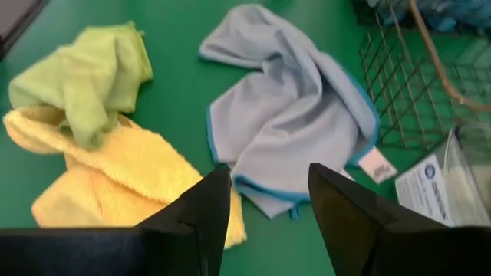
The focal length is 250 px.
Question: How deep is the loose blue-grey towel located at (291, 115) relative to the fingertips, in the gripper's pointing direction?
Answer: 17.4 cm.

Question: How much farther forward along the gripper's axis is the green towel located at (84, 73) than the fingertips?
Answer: 13.1 cm.

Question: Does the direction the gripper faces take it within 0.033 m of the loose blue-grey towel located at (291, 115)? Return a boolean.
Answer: False

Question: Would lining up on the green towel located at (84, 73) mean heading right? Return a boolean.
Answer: False

